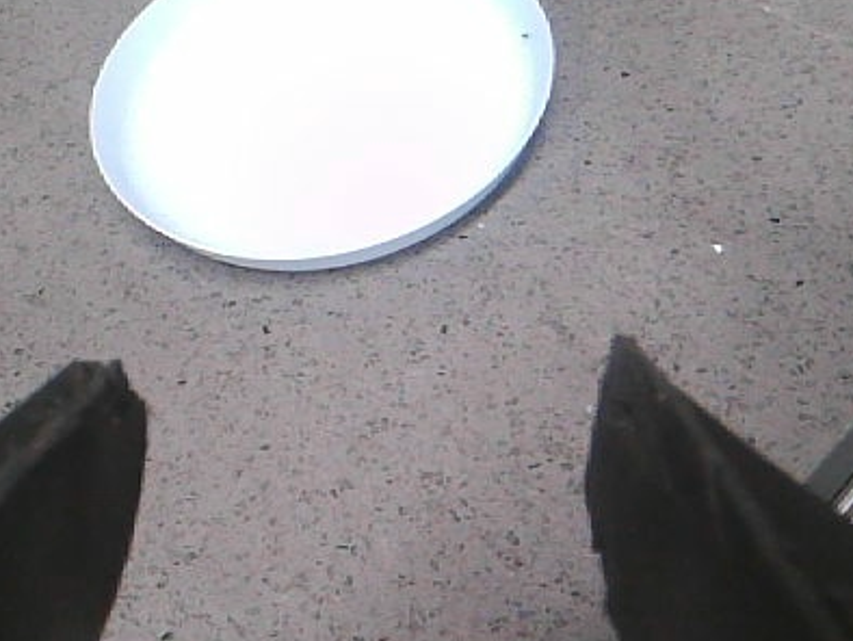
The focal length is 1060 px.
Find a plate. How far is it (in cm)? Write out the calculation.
Position in the image: (336, 85)
Opposite edges: (91, 136), (552, 59)
Size in pixels = sqrt((552 - 91)^2 + (136 - 59)^2) = 467 px
Actual size ≈ 17.9 cm
Distance = focal length * actual size / size in pixels = 1060 * 17.9 / 467 = 40.6 cm
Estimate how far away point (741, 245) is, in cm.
35.5
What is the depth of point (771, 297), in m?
0.34
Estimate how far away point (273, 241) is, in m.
0.38
